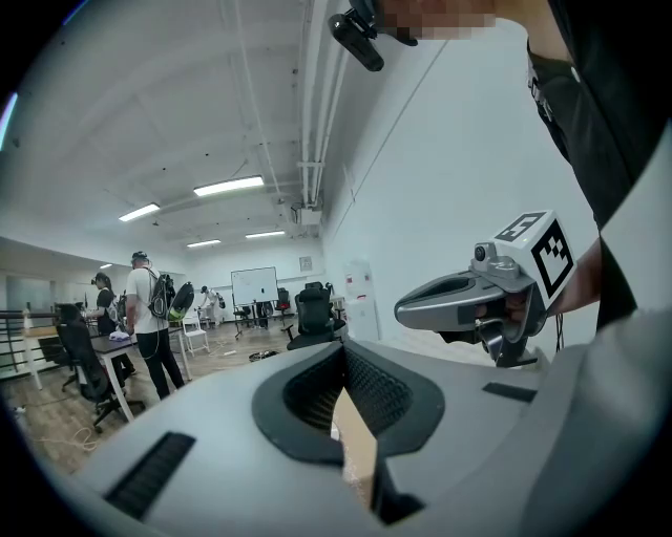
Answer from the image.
Q1. How much extra distance from the camera does the whiteboard located at (254, 286) have compared with the spot at pixel (366, 228)? (in m) Leave out the unit.
A1. 2.19

Q2. Give the depth of the spot at pixel (299, 230) relative to the camera. (in m) Leave out the unit.
A2. 4.98

Q3. Tell me the distance between the camera and the spot at pixel (368, 215). (in m) Leave out the unit.
A3. 1.74

Q4. Quick one: depth of the spot at pixel (253, 228)? (in m) Leave out the unit.
A4. 4.79

